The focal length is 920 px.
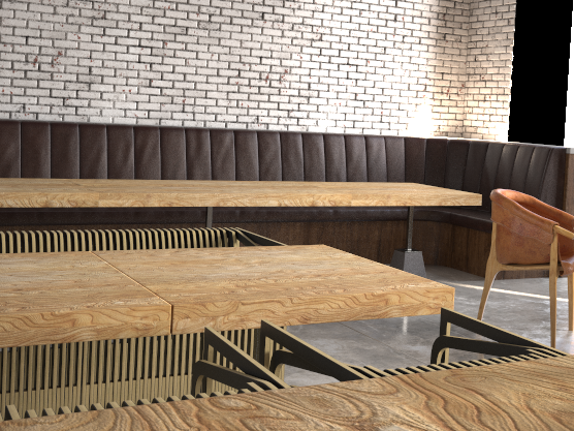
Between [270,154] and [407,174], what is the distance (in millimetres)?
1419

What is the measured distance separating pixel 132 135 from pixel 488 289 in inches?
132

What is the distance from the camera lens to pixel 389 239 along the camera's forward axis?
8.23 metres

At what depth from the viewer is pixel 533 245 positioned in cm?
543

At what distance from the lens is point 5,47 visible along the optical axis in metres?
7.61

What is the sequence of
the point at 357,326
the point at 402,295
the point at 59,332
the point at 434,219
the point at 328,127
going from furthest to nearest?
1. the point at 328,127
2. the point at 434,219
3. the point at 357,326
4. the point at 402,295
5. the point at 59,332

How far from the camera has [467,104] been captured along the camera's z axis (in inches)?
376

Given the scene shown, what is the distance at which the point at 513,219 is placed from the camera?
5.45 m

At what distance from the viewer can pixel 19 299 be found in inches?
107

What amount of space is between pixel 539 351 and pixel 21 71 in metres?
6.13

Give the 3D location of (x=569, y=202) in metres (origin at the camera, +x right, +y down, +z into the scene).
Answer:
(2.47, -0.11, 7.82)

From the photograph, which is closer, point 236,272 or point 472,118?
point 236,272

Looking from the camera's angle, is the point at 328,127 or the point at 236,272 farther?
the point at 328,127

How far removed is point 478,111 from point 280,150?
2395 millimetres

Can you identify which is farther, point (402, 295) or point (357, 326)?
point (357, 326)

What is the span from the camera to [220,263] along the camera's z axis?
3.46m

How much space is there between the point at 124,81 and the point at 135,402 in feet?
15.0

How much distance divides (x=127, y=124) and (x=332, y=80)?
219cm

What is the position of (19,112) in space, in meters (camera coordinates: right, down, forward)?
(-2.18, -0.85, 7.73)

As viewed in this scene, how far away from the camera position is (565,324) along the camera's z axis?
19.9 ft

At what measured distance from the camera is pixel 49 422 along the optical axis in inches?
34.9

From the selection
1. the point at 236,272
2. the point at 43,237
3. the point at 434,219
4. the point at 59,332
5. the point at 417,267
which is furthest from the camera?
the point at 434,219

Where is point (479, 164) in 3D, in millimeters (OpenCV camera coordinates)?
(1815, -474, 8507)
